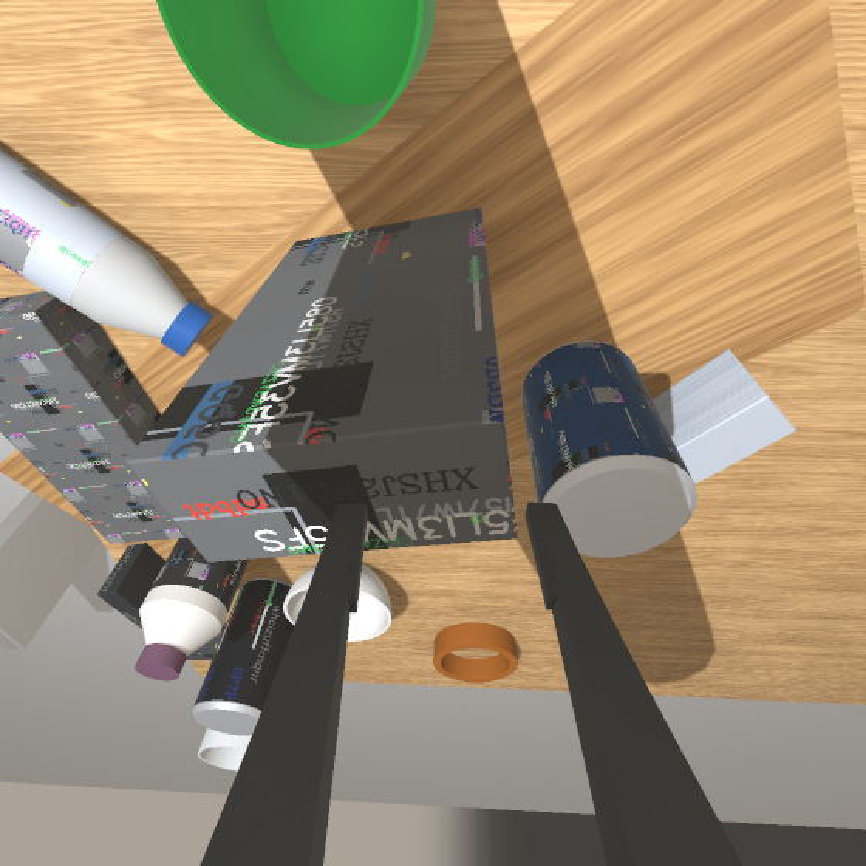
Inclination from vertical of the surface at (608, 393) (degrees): 0
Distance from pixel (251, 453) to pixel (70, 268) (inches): 7
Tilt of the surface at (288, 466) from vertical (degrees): 90
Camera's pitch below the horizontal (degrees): 50
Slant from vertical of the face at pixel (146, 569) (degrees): 0
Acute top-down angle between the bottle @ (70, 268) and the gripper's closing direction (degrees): 41
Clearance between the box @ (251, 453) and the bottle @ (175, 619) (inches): 8
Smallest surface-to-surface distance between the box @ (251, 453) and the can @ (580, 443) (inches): 2
